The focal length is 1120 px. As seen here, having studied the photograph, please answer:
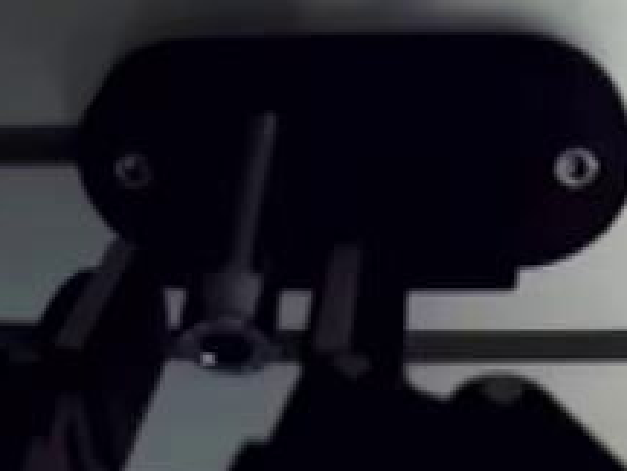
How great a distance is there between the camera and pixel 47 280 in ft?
0.787

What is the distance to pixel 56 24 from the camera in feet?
0.671

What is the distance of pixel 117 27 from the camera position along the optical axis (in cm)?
20.3

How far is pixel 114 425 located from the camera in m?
0.148

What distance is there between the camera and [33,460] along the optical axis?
11.8 cm

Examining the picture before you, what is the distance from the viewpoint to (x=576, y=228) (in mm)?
197

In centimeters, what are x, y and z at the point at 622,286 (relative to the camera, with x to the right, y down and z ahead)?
(6.3, 1.1, 22.1)

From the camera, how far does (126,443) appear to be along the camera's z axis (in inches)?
6.15

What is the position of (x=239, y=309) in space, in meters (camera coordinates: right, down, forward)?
(-0.011, 0.011, 0.167)

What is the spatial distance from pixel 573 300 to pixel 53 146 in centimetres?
11.1

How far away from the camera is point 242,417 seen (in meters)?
0.254

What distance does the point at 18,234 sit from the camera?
0.766 feet

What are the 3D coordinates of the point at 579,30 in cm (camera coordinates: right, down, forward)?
(4.7, -3.6, 19.2)
